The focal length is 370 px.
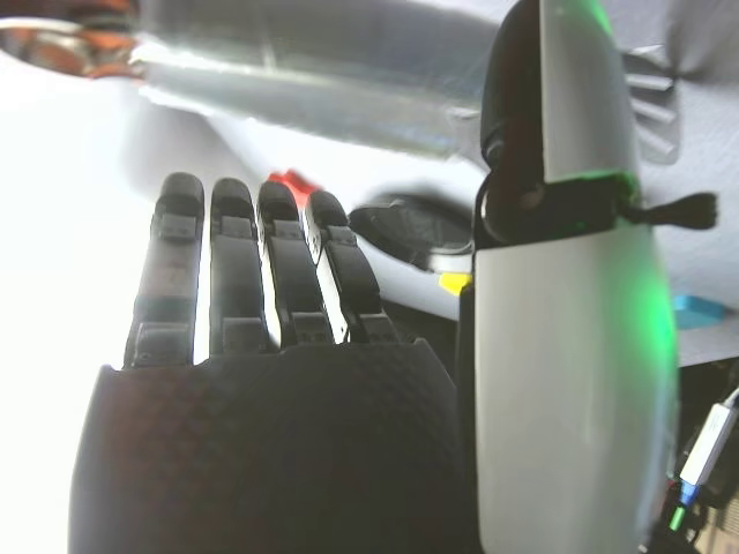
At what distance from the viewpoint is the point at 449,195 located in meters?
0.342

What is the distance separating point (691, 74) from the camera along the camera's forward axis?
15.2cm

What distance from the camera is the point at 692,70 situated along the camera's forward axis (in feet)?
0.492

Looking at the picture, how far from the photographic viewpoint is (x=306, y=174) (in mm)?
412

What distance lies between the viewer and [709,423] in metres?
0.351

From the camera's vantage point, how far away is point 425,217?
1.225ft

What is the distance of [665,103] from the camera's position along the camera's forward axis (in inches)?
6.59

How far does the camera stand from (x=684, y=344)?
0.444 meters

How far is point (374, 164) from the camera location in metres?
0.342
